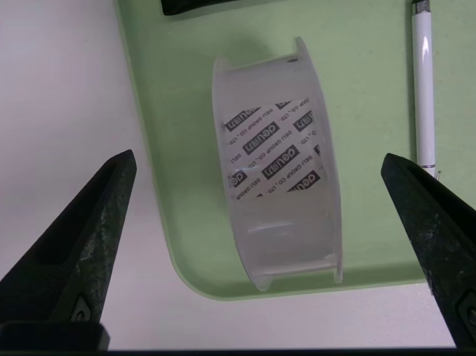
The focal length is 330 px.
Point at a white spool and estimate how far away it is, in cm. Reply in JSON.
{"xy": [278, 173], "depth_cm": 10.8}
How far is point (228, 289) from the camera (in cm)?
22.4
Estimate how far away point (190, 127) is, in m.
0.209
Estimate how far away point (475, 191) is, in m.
0.189
